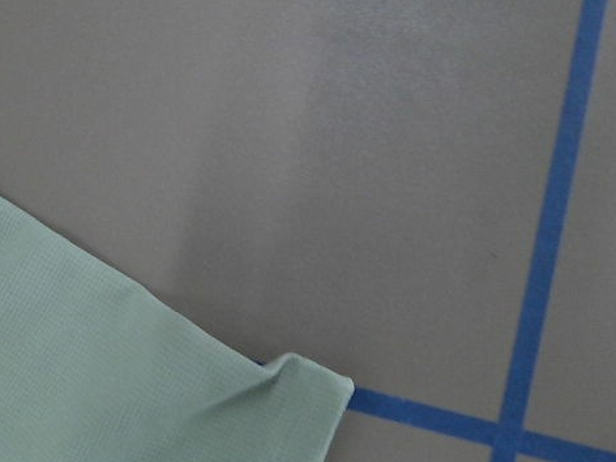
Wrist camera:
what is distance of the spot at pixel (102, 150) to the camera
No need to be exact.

27 centimeters.

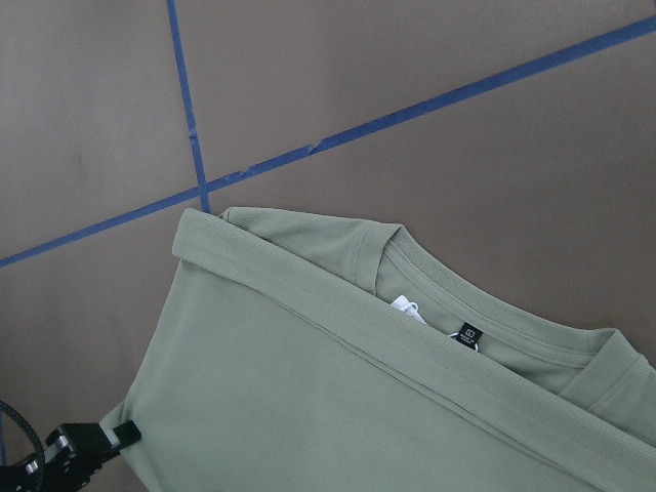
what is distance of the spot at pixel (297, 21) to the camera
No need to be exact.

42 centimeters.

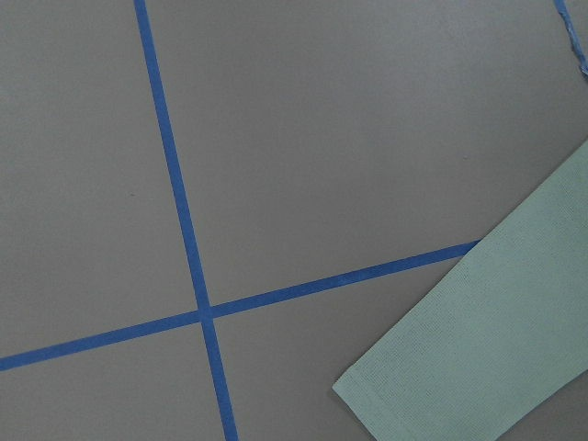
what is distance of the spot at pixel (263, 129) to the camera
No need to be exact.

38 centimeters.

